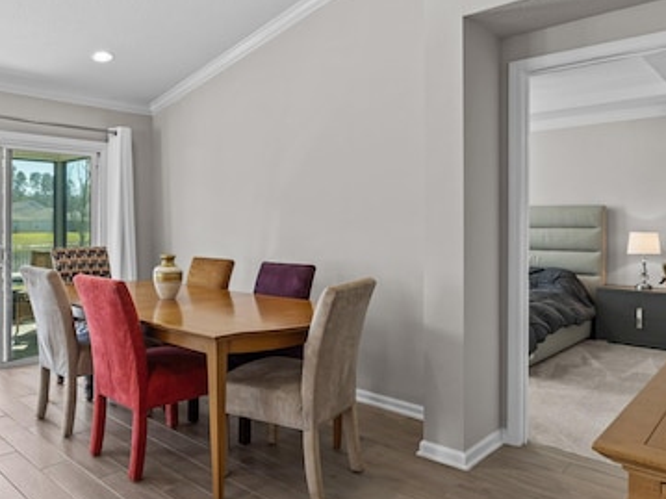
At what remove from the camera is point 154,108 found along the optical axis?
17.1ft

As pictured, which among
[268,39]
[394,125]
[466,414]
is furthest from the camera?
[268,39]

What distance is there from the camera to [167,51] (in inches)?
163

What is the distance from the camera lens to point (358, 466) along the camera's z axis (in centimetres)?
264

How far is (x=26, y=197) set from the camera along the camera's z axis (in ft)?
14.5

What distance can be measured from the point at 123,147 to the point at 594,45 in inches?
153

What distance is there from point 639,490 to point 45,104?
496cm

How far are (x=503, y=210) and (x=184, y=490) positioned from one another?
85.4 inches

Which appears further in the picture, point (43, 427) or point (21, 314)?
point (21, 314)

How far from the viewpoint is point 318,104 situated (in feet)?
12.6

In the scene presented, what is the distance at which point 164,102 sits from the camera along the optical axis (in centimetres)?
510

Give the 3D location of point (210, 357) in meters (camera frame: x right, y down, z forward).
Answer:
(-0.53, 0.46, 2.24)

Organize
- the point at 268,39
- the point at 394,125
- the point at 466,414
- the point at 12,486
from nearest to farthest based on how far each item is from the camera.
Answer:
1. the point at 12,486
2. the point at 466,414
3. the point at 394,125
4. the point at 268,39

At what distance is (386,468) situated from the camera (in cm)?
271

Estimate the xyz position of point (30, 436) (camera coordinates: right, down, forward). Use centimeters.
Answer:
(-172, 107, 282)

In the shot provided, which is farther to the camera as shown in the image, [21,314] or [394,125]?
[21,314]

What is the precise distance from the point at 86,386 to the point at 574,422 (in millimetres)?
3188

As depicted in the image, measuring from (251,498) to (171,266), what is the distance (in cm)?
137

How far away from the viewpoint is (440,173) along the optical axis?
2.78 m

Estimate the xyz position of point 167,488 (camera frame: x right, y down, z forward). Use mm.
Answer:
(-762, 1092, 2368)

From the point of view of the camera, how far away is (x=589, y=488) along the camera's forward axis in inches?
104

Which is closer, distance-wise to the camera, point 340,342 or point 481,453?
point 340,342

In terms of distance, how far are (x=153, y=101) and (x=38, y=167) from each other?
1324 millimetres
